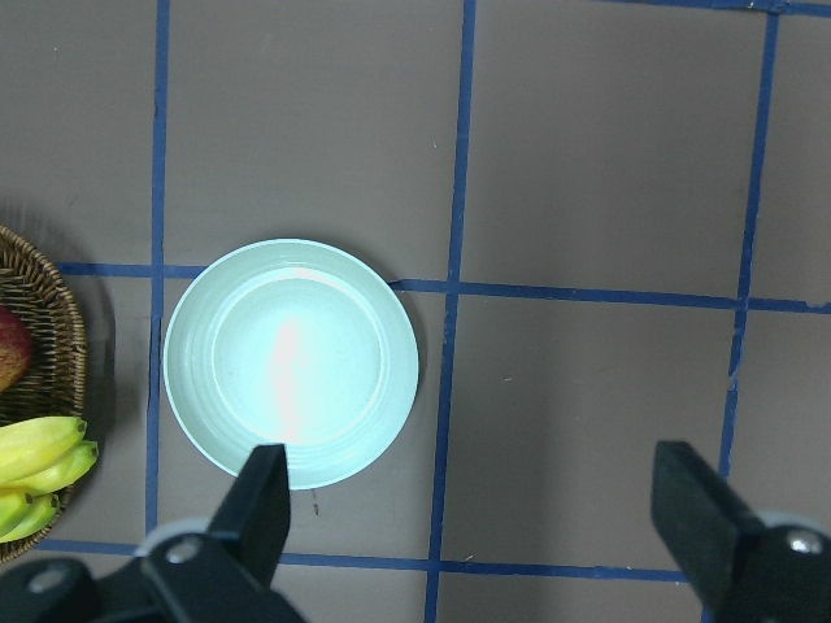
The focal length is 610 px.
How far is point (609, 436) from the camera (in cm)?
51.1
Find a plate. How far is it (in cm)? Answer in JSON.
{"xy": [290, 340], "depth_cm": 49.3}
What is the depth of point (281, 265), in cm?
48.1
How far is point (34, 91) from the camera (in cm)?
47.8
